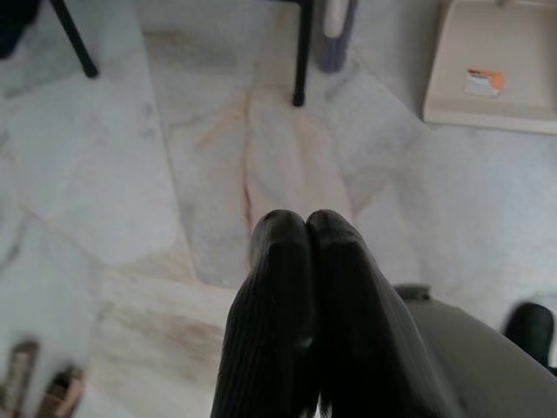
pixel column 135, row 242 depth value: 686mm
distance from camera to the bristles at column 332, row 57: 644mm
the bristles at column 332, row 57 to pixel column 225, row 157 dist: 268mm
range pixel column 48, row 338 to pixel column 133, row 357: 176mm
pixel column 220, row 203 depth (from camera): 678mm
pixel column 206, row 217 depth from viewpoint: 679mm
depth to pixel column 225, row 157: 682mm
